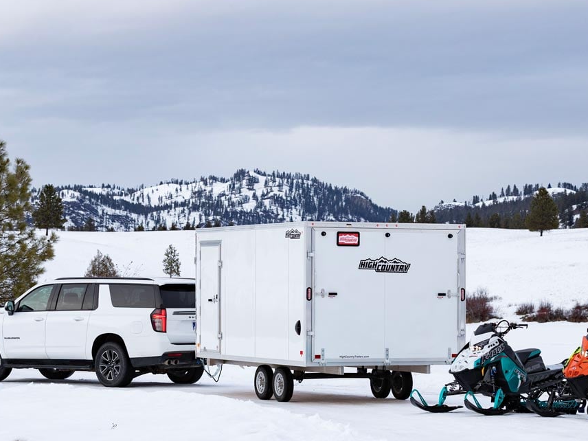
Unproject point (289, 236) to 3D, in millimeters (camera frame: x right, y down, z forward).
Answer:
(-70, 253, 15833)

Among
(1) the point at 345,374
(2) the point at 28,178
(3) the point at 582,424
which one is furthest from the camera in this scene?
(2) the point at 28,178

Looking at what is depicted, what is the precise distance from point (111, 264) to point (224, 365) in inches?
1340

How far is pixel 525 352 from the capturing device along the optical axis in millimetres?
15052

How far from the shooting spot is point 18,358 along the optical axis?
1940 centimetres

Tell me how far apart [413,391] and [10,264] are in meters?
30.7

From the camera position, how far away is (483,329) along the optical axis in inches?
580

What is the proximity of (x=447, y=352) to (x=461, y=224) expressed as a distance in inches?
82.7

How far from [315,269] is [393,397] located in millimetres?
3418

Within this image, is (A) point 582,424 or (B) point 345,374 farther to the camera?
(B) point 345,374

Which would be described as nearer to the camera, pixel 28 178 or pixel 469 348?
pixel 469 348

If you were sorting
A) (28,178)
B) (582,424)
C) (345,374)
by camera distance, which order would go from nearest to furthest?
(582,424), (345,374), (28,178)

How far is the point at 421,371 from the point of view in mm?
16456

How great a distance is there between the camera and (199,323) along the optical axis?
1787 cm

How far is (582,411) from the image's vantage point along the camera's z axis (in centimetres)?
1469

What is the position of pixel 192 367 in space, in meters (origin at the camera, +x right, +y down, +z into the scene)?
(-1.88, 2.73, 18.75)

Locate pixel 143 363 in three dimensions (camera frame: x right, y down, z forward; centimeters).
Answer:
(-270, 255, 1815)

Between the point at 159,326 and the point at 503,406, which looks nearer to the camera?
the point at 503,406

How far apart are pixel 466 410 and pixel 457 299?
1.83m

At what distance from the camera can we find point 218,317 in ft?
57.0

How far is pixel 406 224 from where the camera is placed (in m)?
16.2

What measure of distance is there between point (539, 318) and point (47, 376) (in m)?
39.2

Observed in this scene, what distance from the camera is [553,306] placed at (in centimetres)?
6044
